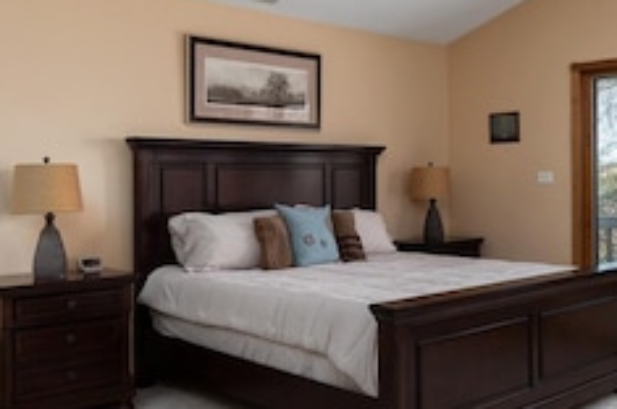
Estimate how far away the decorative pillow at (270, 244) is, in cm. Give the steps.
Edge pixels: (268, 213), (278, 270)
Actual span ≈ 34.1 cm
Span in pixels = √((278 − 268)² + (270 − 213)²) = 58 px
Focal length ≈ 760 px
Depth = focal length × actual span ÷ span in pixels = 760 × 34.1 ÷ 58 = 446.8 cm
